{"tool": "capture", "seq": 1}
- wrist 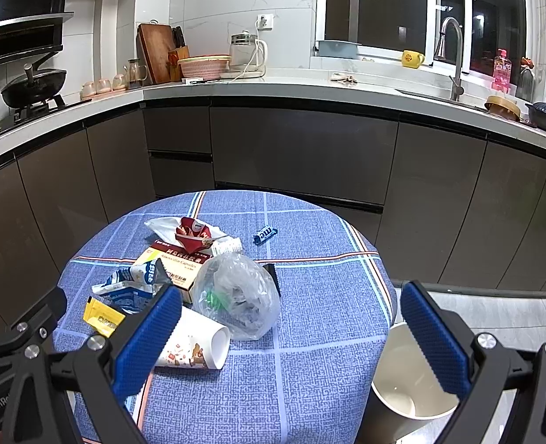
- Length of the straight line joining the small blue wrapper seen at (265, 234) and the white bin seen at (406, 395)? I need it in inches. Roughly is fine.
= 18
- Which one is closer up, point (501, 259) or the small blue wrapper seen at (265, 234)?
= small blue wrapper seen at (265, 234)
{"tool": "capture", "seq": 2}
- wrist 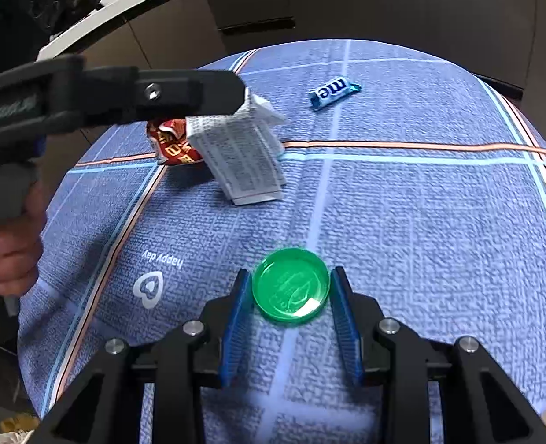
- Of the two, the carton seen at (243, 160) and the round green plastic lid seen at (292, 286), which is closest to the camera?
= round green plastic lid
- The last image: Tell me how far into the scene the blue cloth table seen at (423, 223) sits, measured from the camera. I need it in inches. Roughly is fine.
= 5
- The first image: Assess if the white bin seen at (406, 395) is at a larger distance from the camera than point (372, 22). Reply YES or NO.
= NO.
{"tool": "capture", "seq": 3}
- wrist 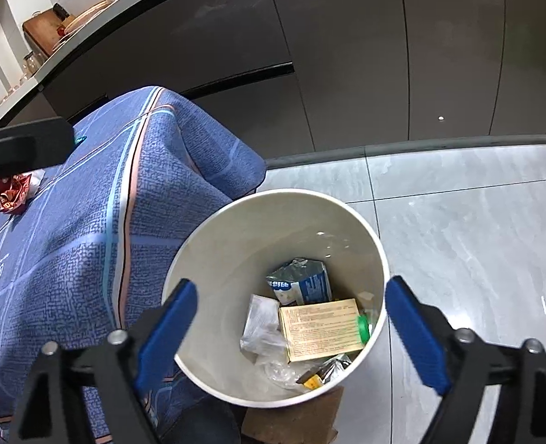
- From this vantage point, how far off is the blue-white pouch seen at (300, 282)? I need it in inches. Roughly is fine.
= 13
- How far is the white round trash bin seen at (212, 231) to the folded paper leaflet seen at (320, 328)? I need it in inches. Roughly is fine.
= 7
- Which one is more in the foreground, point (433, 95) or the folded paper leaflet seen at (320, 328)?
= folded paper leaflet seen at (320, 328)
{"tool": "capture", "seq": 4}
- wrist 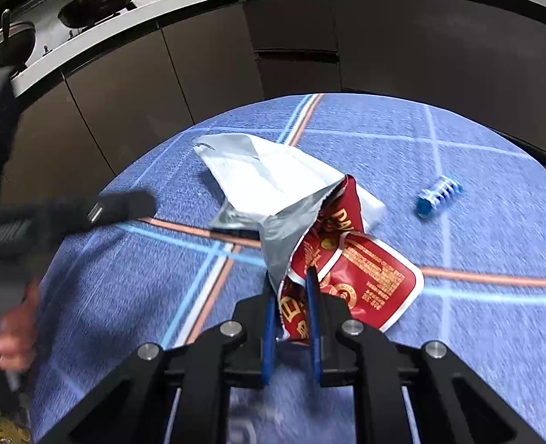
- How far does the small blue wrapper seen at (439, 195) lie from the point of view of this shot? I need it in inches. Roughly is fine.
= 7
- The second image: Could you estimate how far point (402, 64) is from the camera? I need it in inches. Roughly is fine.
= 9
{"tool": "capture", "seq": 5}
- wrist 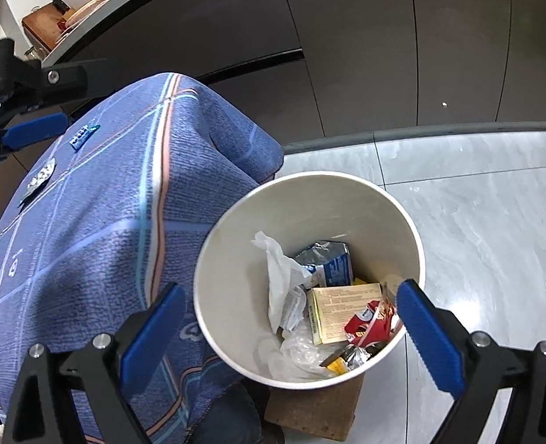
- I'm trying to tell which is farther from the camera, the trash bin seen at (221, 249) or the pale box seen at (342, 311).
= pale box
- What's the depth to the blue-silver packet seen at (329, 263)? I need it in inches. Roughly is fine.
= 13
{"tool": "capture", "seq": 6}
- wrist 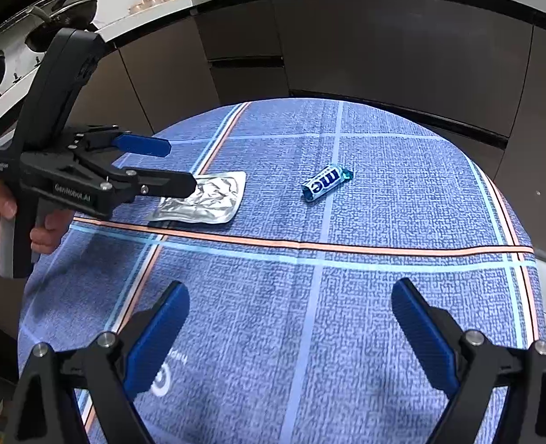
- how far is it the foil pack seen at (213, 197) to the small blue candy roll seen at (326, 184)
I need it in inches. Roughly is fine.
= 4
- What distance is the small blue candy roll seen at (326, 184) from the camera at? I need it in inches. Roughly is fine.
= 9
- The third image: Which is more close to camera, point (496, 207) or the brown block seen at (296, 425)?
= brown block seen at (296, 425)
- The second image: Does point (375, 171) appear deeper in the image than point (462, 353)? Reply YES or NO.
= YES.
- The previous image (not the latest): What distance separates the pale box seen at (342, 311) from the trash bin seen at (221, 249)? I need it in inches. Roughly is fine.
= 7
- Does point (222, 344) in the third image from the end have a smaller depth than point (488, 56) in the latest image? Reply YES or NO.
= YES.
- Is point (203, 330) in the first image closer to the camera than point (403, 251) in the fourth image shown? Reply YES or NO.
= NO.
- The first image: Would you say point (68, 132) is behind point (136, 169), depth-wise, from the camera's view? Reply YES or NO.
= NO.
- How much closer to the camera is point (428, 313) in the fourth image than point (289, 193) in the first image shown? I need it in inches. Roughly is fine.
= 35
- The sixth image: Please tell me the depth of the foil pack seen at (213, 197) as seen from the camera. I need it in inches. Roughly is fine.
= 10
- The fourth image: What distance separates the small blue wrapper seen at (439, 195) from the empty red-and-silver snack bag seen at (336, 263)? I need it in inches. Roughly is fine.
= 4
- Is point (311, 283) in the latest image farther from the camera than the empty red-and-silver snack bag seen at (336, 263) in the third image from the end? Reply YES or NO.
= YES.
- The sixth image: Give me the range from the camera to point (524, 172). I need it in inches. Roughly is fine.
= 19
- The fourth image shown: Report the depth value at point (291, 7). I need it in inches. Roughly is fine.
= 25
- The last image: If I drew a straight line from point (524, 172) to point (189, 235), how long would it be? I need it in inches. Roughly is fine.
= 32
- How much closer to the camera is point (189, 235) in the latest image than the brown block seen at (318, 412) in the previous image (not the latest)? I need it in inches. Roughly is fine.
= 4
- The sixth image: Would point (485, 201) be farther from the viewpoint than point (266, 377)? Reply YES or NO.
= YES.
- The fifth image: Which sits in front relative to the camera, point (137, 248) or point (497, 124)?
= point (137, 248)
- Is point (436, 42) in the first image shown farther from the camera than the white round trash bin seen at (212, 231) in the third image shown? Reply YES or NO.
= YES.
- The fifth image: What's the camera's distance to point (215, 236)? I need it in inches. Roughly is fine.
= 10
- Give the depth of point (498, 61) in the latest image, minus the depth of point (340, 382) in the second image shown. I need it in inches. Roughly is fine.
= 10
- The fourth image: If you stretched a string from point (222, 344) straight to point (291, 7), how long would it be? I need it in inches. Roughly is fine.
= 35
